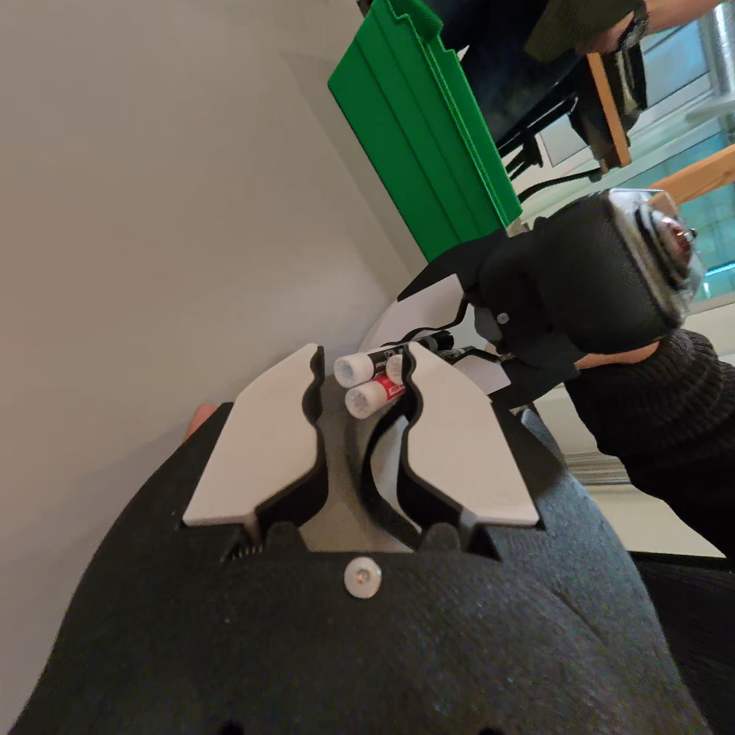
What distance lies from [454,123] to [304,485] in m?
0.378

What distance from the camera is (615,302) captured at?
80 mm

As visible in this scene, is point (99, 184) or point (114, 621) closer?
point (114, 621)

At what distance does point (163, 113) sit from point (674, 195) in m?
2.950

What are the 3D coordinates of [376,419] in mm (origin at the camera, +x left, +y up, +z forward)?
(-7, -42, 251)

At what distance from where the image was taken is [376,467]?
9.30 inches

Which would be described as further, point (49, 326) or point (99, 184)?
point (99, 184)

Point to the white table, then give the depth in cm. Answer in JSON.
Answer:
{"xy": [159, 199], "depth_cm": 17.0}

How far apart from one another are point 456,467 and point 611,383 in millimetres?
249

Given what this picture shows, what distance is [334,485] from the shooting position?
204 millimetres

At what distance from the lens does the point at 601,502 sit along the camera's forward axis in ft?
7.604

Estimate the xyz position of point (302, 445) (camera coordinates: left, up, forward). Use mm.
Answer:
(16, -20, 79)

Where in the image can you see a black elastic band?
[372, 469]

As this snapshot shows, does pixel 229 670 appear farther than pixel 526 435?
No

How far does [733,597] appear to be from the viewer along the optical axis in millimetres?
226

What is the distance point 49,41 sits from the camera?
0.496 ft

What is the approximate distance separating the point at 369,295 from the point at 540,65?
80.2cm

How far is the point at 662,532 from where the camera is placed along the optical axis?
1878 mm

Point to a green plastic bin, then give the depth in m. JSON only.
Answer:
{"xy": [417, 131], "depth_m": 0.330}

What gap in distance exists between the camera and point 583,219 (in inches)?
3.19
